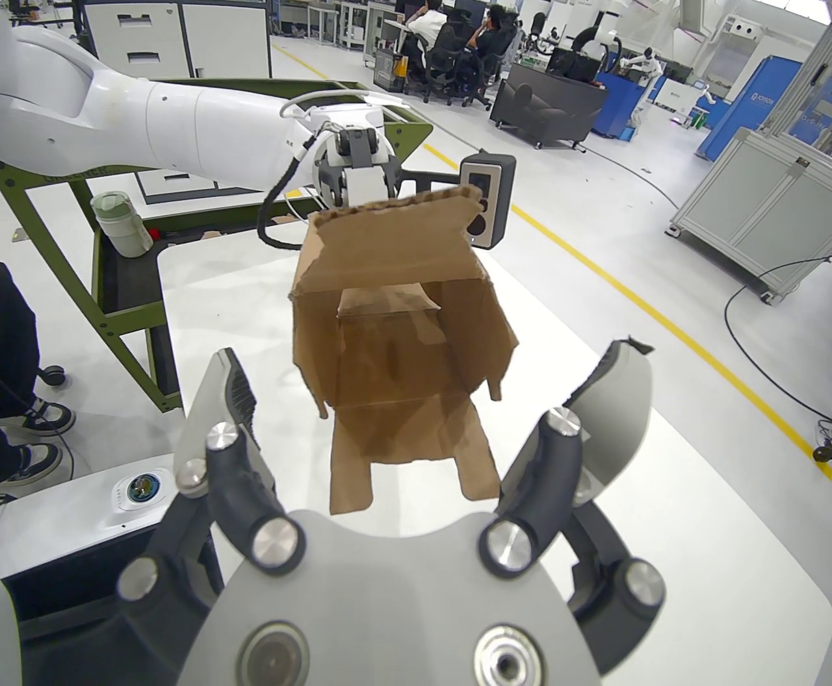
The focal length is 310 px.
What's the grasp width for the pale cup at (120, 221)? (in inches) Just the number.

3.2

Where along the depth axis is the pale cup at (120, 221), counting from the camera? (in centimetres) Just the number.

67.3

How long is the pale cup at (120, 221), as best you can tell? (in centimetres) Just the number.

15.4

